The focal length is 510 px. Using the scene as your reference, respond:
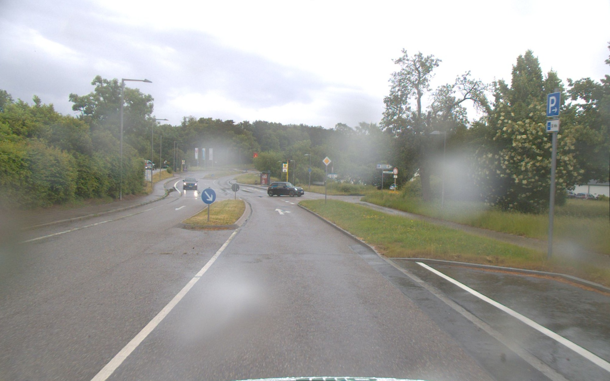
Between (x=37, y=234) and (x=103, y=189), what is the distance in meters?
15.9

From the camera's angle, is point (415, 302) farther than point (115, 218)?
No

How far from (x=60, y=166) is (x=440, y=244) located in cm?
2043

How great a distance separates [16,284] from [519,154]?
750 inches

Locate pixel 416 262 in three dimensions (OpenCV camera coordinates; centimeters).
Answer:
(226, 151, 1088)

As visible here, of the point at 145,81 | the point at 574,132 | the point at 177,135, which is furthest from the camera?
the point at 145,81

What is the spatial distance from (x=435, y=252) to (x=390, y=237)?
2767mm

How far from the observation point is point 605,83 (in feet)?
74.4

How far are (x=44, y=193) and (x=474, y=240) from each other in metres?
19.0

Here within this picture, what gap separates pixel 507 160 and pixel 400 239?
10.6 metres

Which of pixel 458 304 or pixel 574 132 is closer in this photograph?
pixel 458 304

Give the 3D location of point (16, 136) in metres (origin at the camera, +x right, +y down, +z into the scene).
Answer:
(-15.26, -2.54, 26.64)

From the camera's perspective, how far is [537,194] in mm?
21968

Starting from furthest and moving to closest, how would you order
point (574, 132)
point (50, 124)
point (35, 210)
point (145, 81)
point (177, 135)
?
point (145, 81) > point (50, 124) > point (35, 210) > point (574, 132) > point (177, 135)

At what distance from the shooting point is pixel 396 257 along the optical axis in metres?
11.5

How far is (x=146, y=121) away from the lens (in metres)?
68.1

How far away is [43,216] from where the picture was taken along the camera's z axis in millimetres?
21884

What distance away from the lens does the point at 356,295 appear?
7.67m

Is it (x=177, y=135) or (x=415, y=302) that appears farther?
(x=177, y=135)

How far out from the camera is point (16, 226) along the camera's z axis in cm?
1802

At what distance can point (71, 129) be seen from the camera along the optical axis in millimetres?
29219

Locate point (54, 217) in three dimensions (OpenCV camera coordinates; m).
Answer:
(-11.30, 1.26, 22.64)

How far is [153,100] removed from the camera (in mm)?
61478
